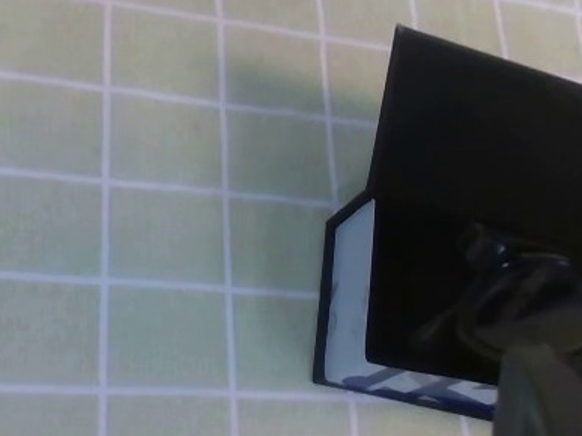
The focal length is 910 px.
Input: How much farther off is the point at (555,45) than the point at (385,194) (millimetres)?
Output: Estimated 135 mm.
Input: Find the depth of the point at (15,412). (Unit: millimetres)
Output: 304 mm, roughly.
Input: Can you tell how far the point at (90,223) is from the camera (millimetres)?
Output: The camera is 340 mm from the point at (90,223).
